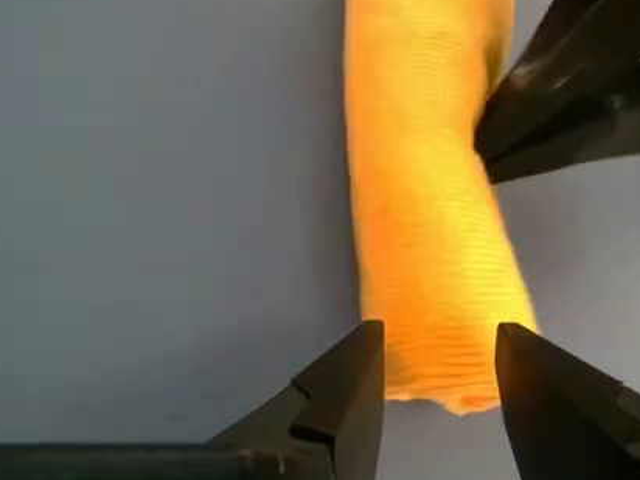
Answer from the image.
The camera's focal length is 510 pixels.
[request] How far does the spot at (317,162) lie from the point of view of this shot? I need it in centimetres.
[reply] Maybe 15.3 centimetres.
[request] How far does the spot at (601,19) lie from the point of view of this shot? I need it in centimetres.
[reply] Maybe 12.5 centimetres.
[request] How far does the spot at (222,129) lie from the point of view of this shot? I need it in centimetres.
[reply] Maybe 13.6 centimetres.
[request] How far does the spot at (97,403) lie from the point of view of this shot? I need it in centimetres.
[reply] Maybe 9.9 centimetres.
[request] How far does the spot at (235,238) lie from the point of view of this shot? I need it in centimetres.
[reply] Maybe 12.9 centimetres.
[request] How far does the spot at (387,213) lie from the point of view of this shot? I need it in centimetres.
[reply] Maybe 13.6 centimetres.
